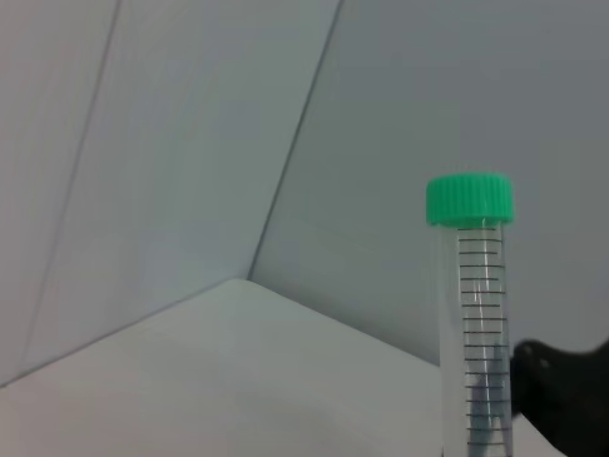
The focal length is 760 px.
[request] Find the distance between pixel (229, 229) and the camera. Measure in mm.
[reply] approx. 793 millimetres
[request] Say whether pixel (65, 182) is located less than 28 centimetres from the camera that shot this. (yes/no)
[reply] no
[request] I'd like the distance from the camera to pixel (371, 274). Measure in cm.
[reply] approx. 84.2 centimetres
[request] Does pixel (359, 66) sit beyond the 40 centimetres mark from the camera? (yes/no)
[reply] yes
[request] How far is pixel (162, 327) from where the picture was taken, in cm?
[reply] approx. 70.0 centimetres
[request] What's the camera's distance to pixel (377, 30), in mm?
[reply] approx. 793 millimetres
